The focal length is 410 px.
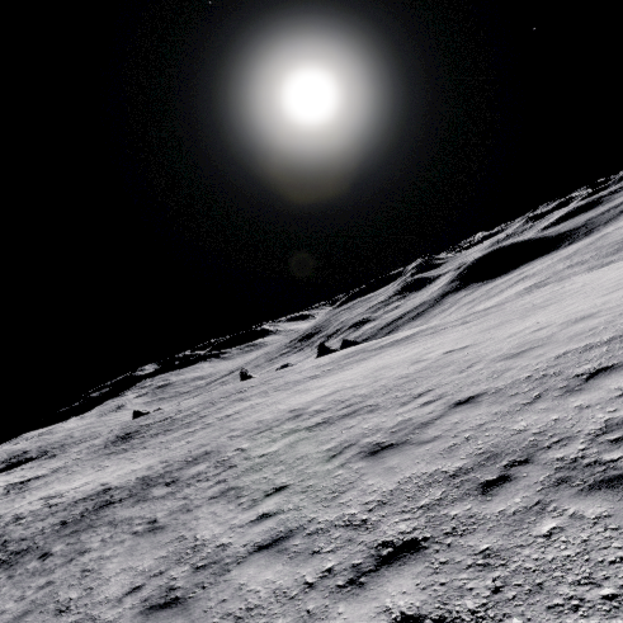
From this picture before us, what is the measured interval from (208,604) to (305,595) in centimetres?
154

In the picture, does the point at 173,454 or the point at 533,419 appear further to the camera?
the point at 173,454

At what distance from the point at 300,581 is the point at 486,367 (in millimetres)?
6575

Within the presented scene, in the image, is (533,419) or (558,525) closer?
(558,525)

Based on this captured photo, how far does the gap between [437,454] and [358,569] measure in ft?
7.65

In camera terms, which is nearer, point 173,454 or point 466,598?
point 466,598

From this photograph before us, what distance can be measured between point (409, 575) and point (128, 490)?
1430 centimetres

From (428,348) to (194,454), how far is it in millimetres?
10408

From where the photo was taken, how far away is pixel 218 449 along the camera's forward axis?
14976 millimetres

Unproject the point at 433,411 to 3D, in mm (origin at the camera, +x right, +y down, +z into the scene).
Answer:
(2370, 2001, 8023)

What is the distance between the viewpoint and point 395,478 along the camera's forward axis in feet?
19.7

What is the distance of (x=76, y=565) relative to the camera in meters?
9.09

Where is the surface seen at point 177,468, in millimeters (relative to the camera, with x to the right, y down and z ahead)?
(-5029, 5932, 14966)

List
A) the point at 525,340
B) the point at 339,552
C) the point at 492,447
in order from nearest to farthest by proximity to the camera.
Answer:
the point at 339,552 → the point at 492,447 → the point at 525,340

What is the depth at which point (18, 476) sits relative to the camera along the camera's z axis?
41005 millimetres

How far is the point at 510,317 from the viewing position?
15387 mm

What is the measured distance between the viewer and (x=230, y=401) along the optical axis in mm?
30570

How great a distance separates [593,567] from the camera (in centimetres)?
300

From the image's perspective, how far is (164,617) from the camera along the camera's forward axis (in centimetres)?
518

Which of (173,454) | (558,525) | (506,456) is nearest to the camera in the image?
(558,525)

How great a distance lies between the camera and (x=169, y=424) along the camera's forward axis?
33.0 metres

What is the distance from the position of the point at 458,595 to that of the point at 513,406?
374 centimetres

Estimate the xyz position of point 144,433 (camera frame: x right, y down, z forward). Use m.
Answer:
(-14.55, 10.72, 34.72)
